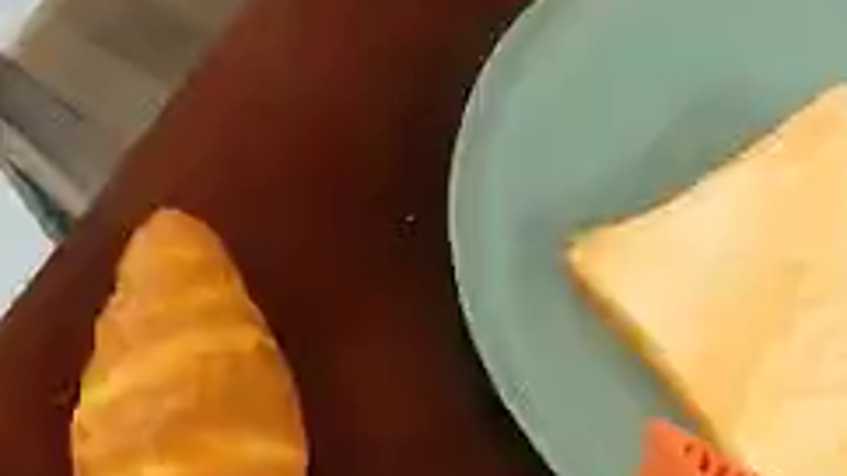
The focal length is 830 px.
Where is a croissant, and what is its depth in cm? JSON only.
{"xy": [187, 414], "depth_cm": 23.2}
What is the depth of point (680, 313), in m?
0.264
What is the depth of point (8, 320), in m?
0.290
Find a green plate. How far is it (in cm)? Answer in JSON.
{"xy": [691, 33], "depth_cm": 31.7}
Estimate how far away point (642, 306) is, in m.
0.266
